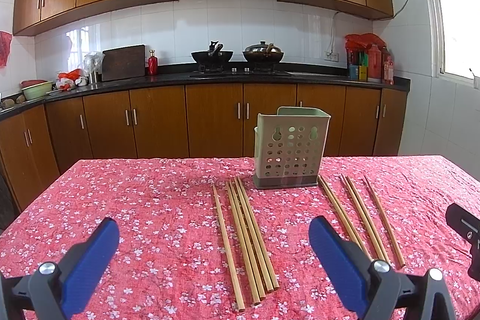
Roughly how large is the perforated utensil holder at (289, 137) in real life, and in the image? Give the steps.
Physical size ≈ 15.5 cm
Edges: (290, 187), (293, 106)
Size in pixels = √((293 - 290)² + (187 - 106)²) = 81 px
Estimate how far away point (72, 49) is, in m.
1.761
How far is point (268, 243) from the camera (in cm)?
29.3
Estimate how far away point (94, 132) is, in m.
1.511
